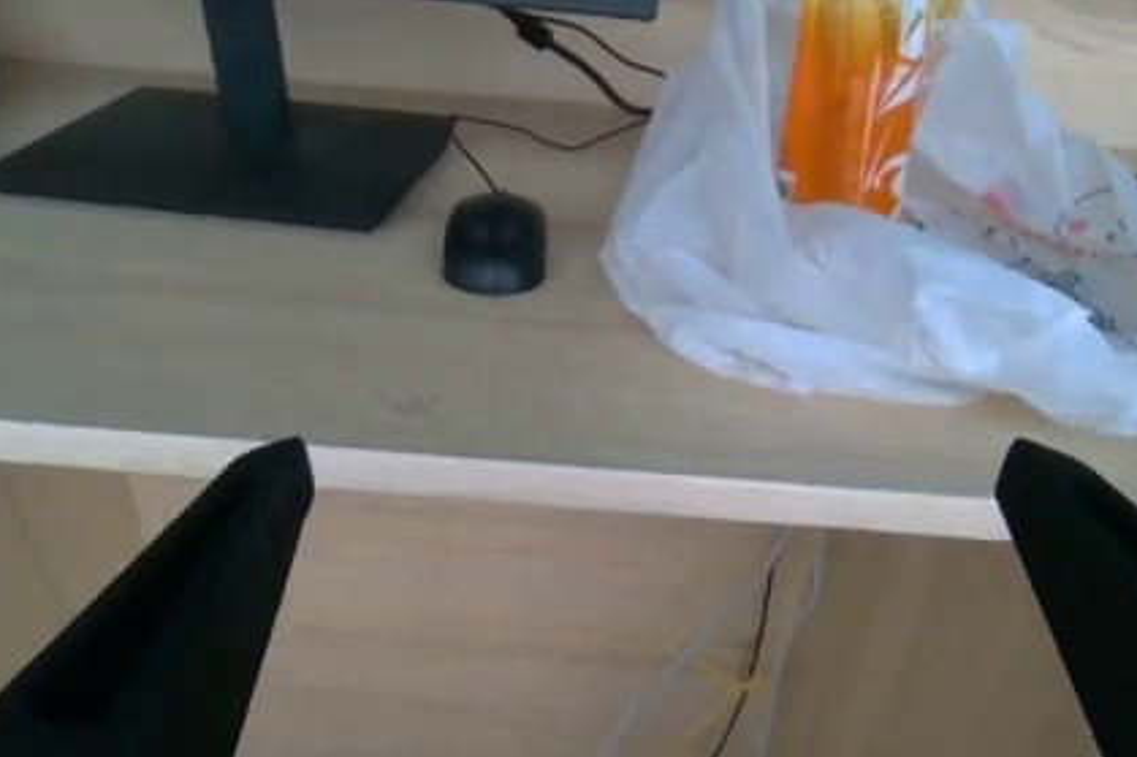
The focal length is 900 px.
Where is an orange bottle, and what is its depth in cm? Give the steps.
Pixel: (872, 36)
Endpoints: (791, 86), (922, 106)
Apparent size = sqrt((922 - 791)**2 + (106 - 86)**2) = 133 px
Real size ~ 5.9 cm
Distance from the camera = focal length * real size / apparent size = 900 * 5.9 / 133 = 39.9 cm
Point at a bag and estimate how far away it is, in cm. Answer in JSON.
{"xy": [1040, 297], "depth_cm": 30.1}
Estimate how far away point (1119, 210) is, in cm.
46.1
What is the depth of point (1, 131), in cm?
55.9
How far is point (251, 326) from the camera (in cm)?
38.7
